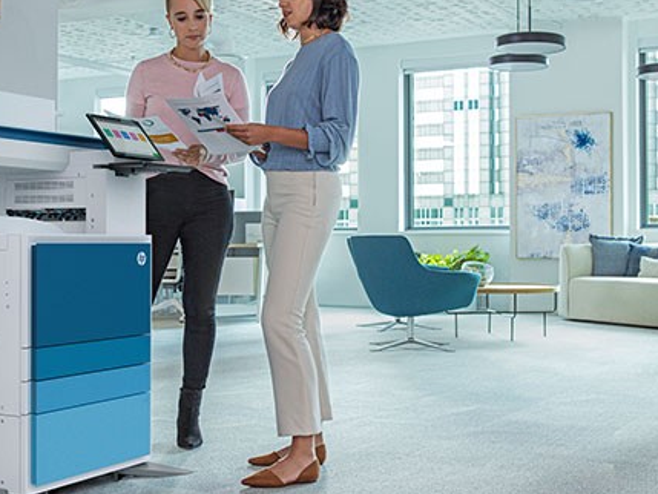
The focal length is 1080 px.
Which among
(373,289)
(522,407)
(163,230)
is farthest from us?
(373,289)

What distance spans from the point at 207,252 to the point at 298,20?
94 centimetres

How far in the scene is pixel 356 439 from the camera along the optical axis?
13.6ft

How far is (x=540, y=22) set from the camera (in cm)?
1160

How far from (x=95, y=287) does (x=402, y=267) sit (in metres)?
4.70

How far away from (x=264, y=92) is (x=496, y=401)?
9120mm

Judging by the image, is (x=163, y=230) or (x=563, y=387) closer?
(x=163, y=230)

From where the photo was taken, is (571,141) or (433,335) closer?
(433,335)

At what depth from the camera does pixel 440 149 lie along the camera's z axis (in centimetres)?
1316

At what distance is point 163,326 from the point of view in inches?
368

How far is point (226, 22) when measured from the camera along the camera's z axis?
36.8 ft

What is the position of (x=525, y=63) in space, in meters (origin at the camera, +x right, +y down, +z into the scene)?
(1.73, -1.61, 9.54)

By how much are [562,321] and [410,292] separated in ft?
10.7

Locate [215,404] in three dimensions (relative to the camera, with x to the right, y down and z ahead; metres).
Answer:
(-0.52, 0.72, 4.93)

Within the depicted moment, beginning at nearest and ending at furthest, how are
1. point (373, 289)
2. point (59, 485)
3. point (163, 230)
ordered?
point (59, 485) < point (163, 230) < point (373, 289)

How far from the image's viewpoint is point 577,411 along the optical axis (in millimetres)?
4895

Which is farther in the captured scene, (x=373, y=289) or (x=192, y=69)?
(x=373, y=289)

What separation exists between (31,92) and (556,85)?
28.7ft

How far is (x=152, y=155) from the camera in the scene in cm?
321

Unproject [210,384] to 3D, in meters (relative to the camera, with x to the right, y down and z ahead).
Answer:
(-0.61, 0.71, 5.62)

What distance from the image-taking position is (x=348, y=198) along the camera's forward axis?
1366cm

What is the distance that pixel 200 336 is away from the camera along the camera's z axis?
12.8 feet

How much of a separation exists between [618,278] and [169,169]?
7.67m
